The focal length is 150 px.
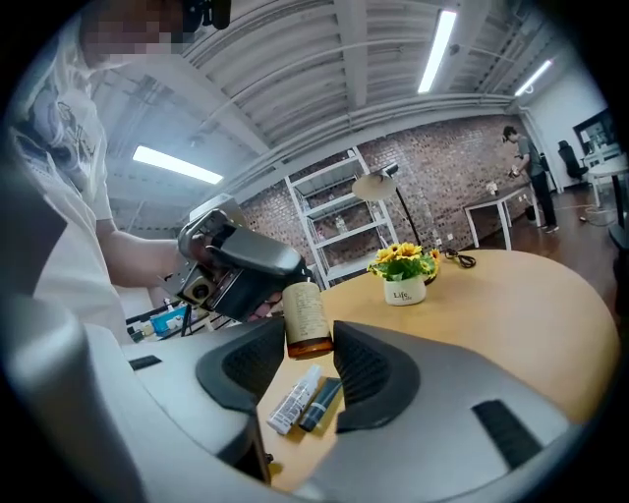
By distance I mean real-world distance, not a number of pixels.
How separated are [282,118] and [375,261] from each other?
2554 mm

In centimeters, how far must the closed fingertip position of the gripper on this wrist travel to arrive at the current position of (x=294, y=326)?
1.2

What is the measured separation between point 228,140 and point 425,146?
3.291 m

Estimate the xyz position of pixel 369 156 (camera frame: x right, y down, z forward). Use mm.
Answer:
(984, -1520, 2205)

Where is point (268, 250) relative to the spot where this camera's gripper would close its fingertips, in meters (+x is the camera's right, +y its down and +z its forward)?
(-0.029, -0.050, 0.016)

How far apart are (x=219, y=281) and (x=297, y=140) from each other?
2.453m

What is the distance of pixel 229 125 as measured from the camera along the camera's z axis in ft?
4.361

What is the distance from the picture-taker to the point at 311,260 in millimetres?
2519

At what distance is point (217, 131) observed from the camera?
62.03 inches

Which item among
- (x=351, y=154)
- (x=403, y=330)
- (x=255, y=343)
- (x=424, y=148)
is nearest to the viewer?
(x=255, y=343)

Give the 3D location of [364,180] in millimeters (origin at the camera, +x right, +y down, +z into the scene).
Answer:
(189, -235, 487)

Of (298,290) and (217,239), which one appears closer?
(298,290)

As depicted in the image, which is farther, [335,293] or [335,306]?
[335,293]

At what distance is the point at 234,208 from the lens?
18.2 cm

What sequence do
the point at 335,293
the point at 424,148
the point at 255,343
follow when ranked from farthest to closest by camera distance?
the point at 424,148 > the point at 335,293 > the point at 255,343

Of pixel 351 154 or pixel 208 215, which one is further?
pixel 351 154

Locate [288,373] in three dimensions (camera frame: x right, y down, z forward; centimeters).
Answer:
(-5.4, 30.3, 28.4)

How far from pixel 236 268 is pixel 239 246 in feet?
0.094

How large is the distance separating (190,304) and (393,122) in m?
3.385

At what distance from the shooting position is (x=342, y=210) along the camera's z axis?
2.366 metres

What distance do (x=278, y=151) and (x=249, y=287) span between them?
2.583m

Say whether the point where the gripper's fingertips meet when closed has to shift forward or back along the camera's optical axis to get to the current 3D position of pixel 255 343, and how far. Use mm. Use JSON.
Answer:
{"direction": "back", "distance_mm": 36}

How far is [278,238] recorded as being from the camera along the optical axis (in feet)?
8.759

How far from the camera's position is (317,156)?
2.390 metres

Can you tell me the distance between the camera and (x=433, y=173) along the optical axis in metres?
1.927

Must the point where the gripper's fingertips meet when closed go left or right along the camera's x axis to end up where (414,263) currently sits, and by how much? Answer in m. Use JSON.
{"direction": "right", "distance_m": 0.285}

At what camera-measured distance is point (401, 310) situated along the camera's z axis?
365 mm
